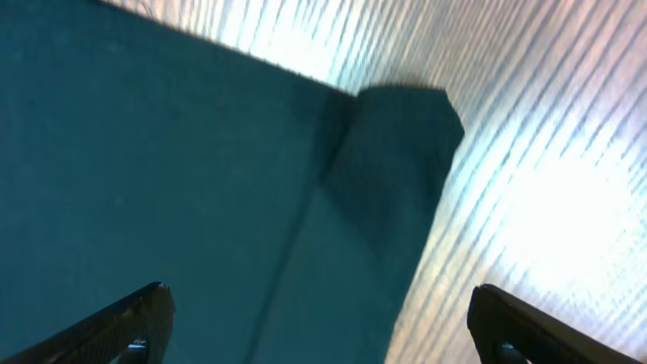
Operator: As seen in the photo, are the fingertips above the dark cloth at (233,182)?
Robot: No.
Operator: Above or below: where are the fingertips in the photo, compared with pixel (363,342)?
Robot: In the photo, the fingertips are above pixel (363,342).
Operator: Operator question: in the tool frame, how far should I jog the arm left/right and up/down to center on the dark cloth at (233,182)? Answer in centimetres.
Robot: Move 6.5 cm left and 2.9 cm down.
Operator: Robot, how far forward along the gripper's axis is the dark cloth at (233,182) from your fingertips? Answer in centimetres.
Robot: Around 14.5 cm forward.
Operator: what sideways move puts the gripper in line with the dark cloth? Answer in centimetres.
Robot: 6.5 cm left.
